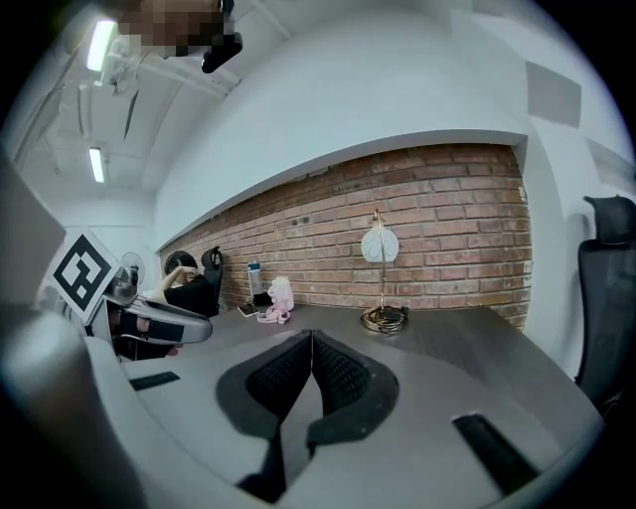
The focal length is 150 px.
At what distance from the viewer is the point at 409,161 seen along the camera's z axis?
509 mm

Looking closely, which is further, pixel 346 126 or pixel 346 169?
pixel 346 169

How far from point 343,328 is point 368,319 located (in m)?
0.092

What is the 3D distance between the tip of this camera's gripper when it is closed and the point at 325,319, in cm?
51.3

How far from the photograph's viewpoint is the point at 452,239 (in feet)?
1.513

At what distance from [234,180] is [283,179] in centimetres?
35.8

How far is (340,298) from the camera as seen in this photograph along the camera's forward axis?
69.4 centimetres

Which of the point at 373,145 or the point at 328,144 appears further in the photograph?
the point at 328,144

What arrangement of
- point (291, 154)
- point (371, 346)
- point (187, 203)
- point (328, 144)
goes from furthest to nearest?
point (187, 203), point (291, 154), point (328, 144), point (371, 346)

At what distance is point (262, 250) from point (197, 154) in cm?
129.4

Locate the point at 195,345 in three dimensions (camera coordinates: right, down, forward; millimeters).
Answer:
(-408, 299, 383)

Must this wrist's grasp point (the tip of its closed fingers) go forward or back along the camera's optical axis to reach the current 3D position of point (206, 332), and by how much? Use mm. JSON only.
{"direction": "forward", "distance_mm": 33}

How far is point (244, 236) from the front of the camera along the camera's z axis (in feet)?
3.240

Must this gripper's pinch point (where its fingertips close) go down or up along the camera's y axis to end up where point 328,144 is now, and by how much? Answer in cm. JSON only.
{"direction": "up", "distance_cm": 51.0}

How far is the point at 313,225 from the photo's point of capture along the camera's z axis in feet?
2.421

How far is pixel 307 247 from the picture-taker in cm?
76.1

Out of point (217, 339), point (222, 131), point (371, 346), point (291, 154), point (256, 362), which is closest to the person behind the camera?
point (256, 362)

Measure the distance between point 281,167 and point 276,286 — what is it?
561 millimetres

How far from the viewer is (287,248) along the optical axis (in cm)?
82.0

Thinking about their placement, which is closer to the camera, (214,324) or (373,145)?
(373,145)

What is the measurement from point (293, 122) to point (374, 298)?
3.009 ft

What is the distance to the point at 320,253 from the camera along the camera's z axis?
0.730 meters

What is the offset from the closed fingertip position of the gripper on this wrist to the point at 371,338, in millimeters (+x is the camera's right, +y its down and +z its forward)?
(175, 194, 301)

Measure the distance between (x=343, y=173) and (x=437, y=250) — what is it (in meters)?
0.529

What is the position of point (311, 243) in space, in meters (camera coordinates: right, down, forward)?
(-0.021, -0.071, 0.749)

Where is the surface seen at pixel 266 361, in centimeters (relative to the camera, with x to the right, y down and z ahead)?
(-2.5, 5.4, 6.7)

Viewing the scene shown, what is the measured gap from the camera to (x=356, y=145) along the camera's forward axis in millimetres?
482
